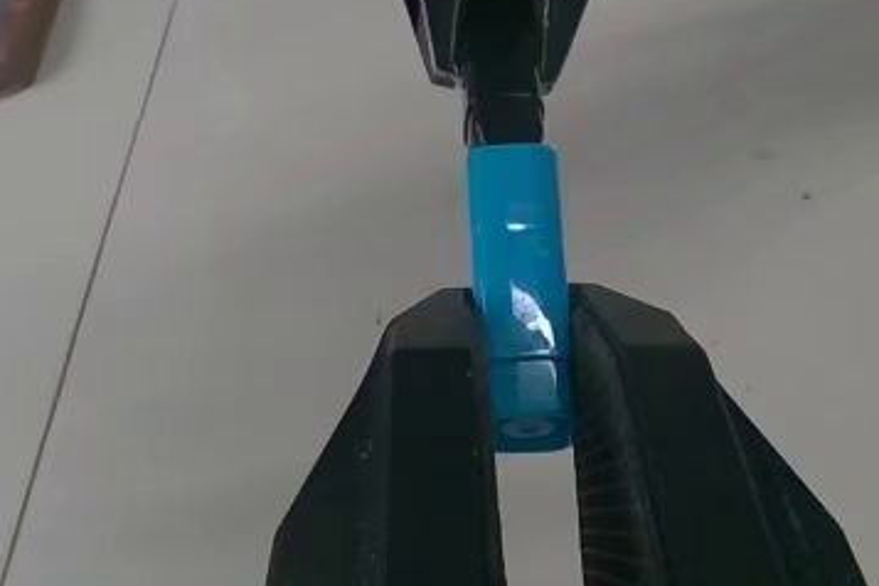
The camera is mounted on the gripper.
Measured along its longest side, the blue cap is about 3.2 cm.
Looking through the camera, the blue cap is about 9.9 cm away.
